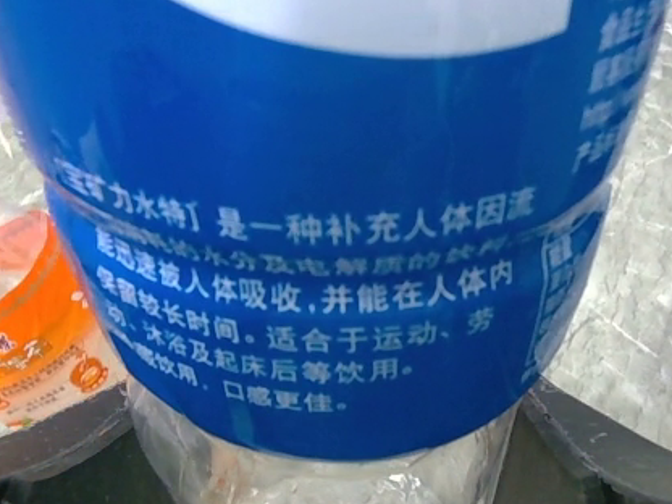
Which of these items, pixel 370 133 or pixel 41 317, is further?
pixel 41 317

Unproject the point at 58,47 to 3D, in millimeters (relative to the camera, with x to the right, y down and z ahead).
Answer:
(-20, -15, 47)

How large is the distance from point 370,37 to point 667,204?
0.42 m

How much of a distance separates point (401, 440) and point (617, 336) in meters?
0.32

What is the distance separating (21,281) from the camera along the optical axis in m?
0.19

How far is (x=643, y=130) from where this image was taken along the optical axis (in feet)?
1.48

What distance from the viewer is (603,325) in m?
0.35

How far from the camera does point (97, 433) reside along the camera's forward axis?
89 millimetres

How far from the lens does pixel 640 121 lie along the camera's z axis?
458 mm

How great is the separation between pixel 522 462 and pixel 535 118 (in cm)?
6.7

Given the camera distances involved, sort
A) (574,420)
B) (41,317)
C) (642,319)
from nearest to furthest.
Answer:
(574,420) → (41,317) → (642,319)

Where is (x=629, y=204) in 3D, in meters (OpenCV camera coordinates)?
(0.193, -0.031, 0.404)

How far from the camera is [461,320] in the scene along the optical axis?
0.05 meters

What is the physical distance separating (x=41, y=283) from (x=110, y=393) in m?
0.10

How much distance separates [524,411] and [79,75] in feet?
0.27

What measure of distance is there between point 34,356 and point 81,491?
134 mm

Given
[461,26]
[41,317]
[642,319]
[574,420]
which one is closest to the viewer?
[461,26]

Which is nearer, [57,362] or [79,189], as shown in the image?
[79,189]

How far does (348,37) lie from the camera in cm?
4.3

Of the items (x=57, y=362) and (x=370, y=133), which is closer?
(x=370, y=133)

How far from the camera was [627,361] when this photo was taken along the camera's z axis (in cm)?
32.9

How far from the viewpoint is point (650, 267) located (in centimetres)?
36.7

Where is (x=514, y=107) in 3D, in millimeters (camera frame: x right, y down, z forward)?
(13, -11, 47)
